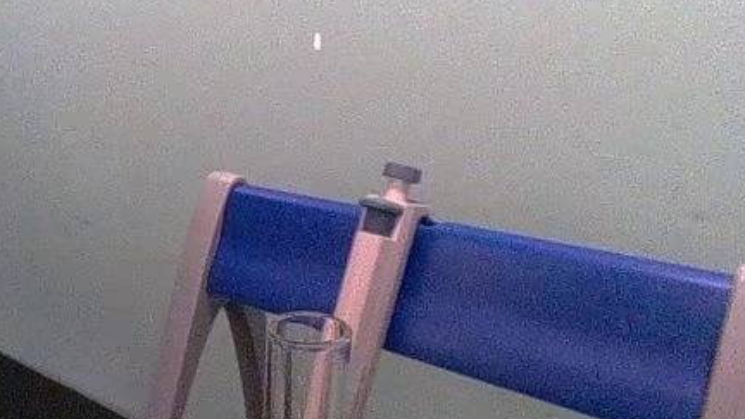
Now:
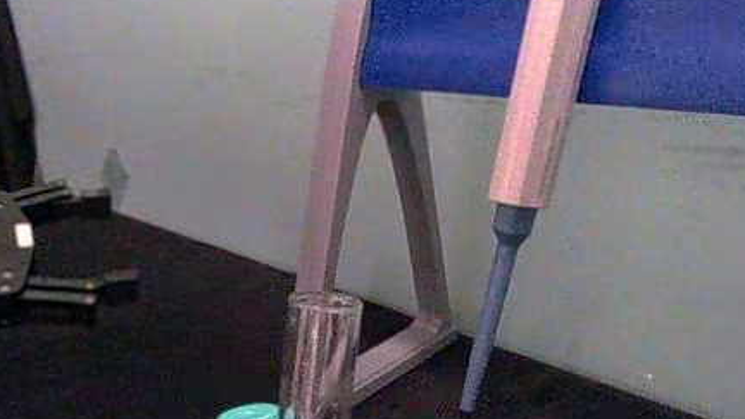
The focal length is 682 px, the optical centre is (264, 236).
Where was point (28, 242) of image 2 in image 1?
out of view
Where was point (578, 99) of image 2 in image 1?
[385, 346]
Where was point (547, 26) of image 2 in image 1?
[359, 292]
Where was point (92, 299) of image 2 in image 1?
out of view
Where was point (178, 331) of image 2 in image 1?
out of view
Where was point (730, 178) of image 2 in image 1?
[517, 397]
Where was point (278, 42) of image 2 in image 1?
[145, 206]
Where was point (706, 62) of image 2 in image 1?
[481, 338]
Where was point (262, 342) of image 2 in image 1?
out of view
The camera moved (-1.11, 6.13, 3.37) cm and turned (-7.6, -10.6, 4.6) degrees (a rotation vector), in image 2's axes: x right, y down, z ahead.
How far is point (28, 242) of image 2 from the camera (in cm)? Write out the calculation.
Same point in image 1: out of view, so can't triangulate
Estimated depth ≈ 37.1 cm
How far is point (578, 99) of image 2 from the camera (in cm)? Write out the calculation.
Same point in image 1: (385, 346)
Lens distortion: small
With the camera's turn undone = (385, 346) rotated by (7.6, 10.6, -4.6) degrees = (524, 242)
Disparity in y = 242 - 99 = 143 px
Pixels from centre = 242 - 236 = 6 px
Depth = (focal length × move down - pixels from centre × move ahead) / disparity = (682 × 6.13 - 6 × 3.37) / 143 = (4180.66 - 20.22) / 143 = 4160.44 / 143 = 29.1 cm
